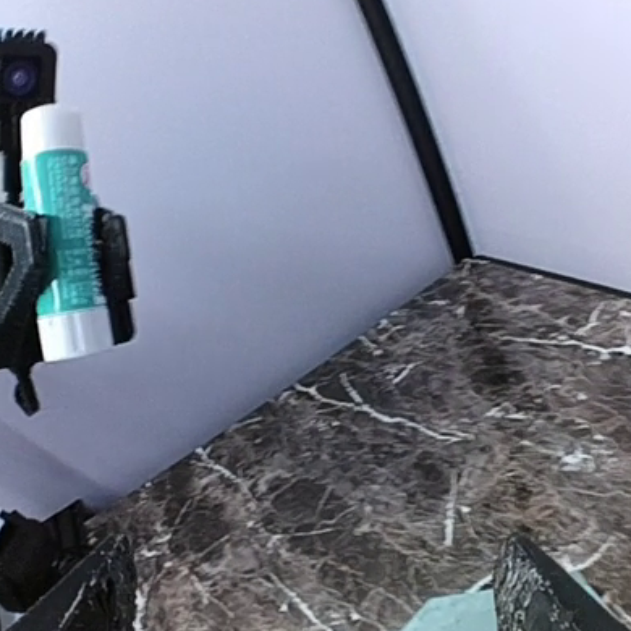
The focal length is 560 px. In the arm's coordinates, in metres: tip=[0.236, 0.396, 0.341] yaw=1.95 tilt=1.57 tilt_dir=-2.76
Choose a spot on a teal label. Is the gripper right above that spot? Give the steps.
Teal label: at (67, 211)
Spot straight below the gripper: below the image
Gap right in the image ≈ -0.055 m
Gap up in the image ≈ 0.088 m
Image right, in the arm's axes = (cos(yaw), sin(yaw)) = (cos(1.95), sin(1.95)) = (-0.370, 0.929)
Image up, in the arm's axes = (-sin(yaw), cos(yaw)) = (-0.929, -0.370)
Move = gap right · image right + gap up · image up = -0.055 · (-0.370, 0.929) + 0.088 · (-0.929, -0.370) = (-0.061, -0.084) m
Goal = tip + move = (0.236, 0.396) + (-0.061, -0.084) = (0.175, 0.312) m
Distance to move = √((-0.061)² + (-0.084)²) = 0.104 m
Lined up (within 0.02 m)? 0.104 ≥ 0.02, so no
